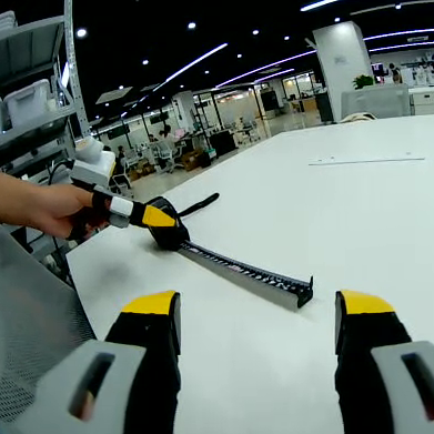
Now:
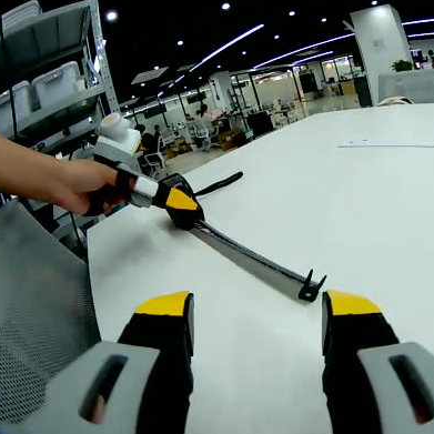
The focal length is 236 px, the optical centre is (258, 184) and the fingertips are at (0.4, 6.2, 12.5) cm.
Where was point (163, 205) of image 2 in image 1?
[141, 224]
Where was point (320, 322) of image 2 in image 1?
[333, 322]
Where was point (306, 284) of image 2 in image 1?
[308, 289]
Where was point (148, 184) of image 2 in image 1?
[122, 204]
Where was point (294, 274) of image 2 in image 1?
[297, 281]
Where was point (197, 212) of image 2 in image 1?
[183, 233]
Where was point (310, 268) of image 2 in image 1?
[310, 275]
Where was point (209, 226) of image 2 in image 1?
[196, 246]
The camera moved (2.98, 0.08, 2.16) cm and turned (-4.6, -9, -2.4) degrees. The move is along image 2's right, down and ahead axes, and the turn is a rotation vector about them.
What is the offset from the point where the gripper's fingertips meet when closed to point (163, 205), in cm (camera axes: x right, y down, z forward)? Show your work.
Same point in image 1: (141, 224)
Lens distortion: too large to triangulate
Depth ≈ 33.4 cm
Right of the camera ≈ -14.3 cm
Down from the camera ≈ 3.2 cm
Offset = (right, down, depth) - fingertips = (-14.3, 3.2, 33.4) - (0.4, 6.2, 12.5) = (-14.7, -3.0, 20.9) cm
If I closed now, would that point be between the fingertips? no
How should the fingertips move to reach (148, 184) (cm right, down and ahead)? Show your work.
Same point in image 1: (122, 204)
Lens distortion: too large to triangulate
Depth ≈ 31.4 cm
Right of the camera ≈ -16.0 cm
Down from the camera ≈ 0.1 cm
Offset = (right, down, depth) - fingertips = (-16.0, 0.1, 31.4) - (0.4, 6.2, 12.5) = (-16.4, -6.1, 18.9) cm
If I closed now, would that point be between the fingertips? no
